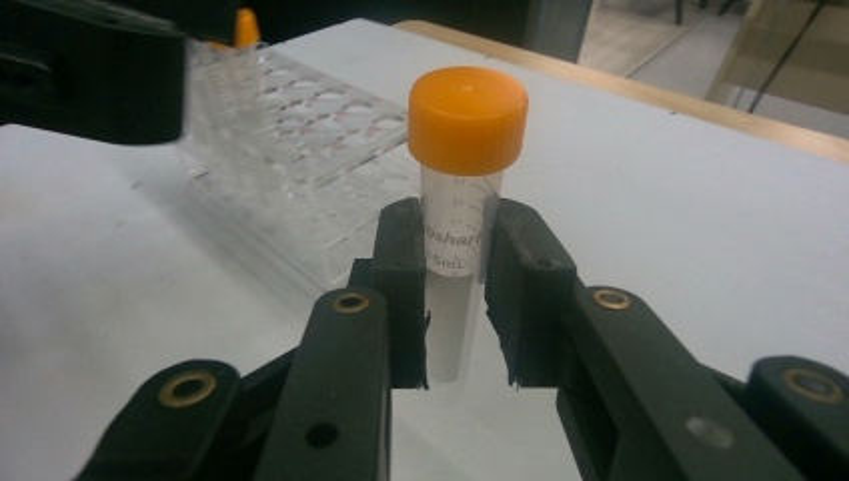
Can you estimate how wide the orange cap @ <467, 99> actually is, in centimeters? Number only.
1.8
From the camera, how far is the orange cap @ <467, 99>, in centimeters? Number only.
6.5
